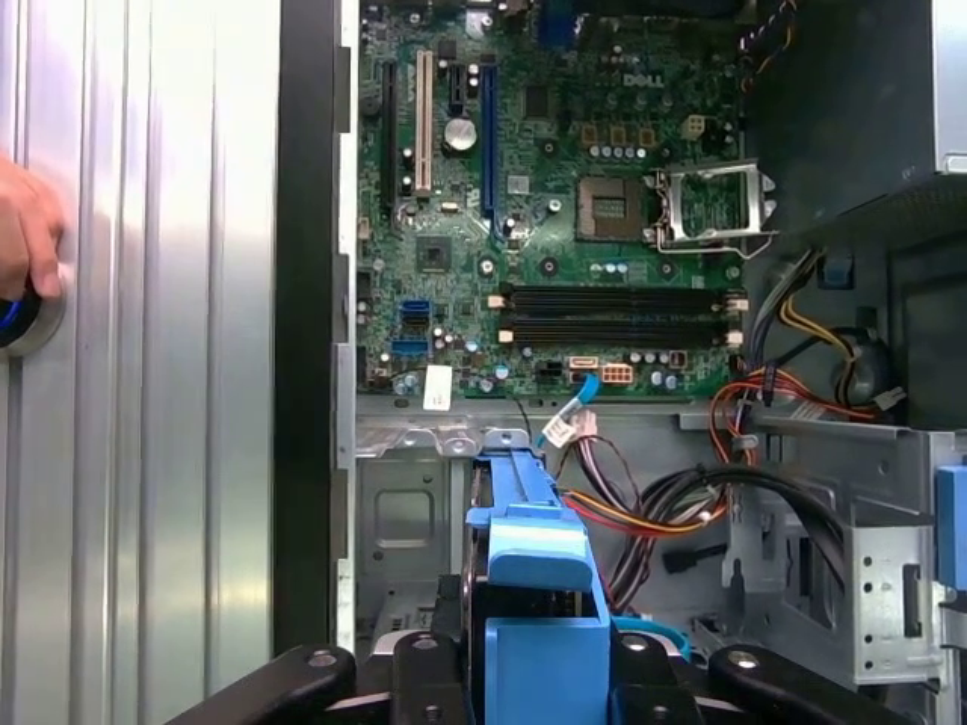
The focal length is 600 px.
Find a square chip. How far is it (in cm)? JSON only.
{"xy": [609, 203], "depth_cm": 37.4}
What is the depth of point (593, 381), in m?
0.328
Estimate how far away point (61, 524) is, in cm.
36.4
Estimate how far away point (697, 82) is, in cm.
38.0
